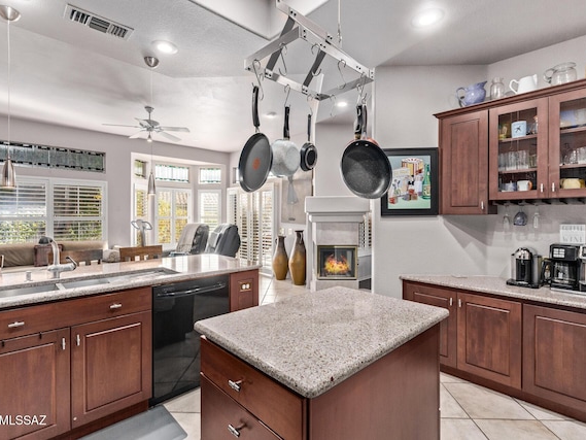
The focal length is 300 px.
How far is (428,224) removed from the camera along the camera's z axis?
2991 mm

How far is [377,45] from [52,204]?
5.93 m

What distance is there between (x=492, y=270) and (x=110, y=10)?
374cm

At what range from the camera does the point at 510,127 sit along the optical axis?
2535mm

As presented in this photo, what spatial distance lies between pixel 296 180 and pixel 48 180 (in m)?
4.47

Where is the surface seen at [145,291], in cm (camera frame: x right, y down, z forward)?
(-105, 51, 215)

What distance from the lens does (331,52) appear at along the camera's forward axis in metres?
1.35

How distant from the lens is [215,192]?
7768 millimetres

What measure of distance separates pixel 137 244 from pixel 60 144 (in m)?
2.31

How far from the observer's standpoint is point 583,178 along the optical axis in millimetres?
2252

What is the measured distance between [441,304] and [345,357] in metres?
1.94

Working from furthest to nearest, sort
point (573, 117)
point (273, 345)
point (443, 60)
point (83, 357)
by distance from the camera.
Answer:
point (443, 60)
point (573, 117)
point (83, 357)
point (273, 345)

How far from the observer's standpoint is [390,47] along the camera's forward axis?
2.66 metres

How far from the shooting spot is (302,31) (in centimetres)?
118

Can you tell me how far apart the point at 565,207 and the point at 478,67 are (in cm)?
147

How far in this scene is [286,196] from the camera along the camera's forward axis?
242 inches

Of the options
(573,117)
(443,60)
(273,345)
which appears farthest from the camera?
(443,60)

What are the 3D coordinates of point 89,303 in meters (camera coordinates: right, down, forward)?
(-1.29, 0.53, 1.90)

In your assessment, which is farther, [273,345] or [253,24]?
[253,24]

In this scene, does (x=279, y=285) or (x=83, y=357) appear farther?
(x=279, y=285)

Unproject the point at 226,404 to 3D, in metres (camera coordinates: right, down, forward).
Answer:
(-0.26, 0.72, 1.19)

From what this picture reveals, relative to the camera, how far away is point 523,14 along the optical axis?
2.19 m

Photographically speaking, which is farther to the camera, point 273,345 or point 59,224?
point 59,224
